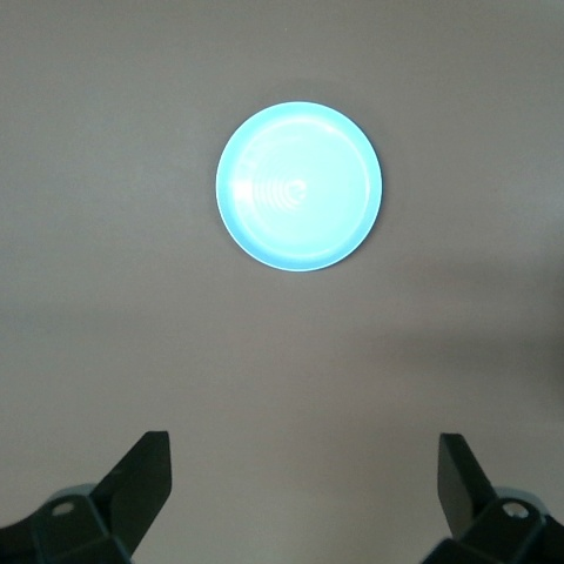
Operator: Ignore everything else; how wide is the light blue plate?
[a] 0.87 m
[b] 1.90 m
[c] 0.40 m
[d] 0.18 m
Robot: [d]
